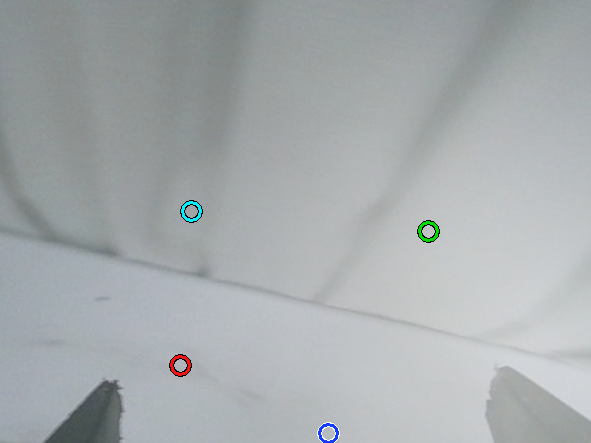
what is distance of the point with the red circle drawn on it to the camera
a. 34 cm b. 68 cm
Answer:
a.
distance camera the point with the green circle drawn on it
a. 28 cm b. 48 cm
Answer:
a.
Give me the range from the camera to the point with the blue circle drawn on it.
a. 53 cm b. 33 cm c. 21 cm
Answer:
b.
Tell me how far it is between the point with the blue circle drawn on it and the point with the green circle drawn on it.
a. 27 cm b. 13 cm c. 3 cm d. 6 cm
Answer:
b.
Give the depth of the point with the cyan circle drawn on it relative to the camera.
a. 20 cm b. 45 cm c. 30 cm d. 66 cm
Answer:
c.
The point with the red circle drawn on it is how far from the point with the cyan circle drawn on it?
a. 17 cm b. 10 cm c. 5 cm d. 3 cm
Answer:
b.
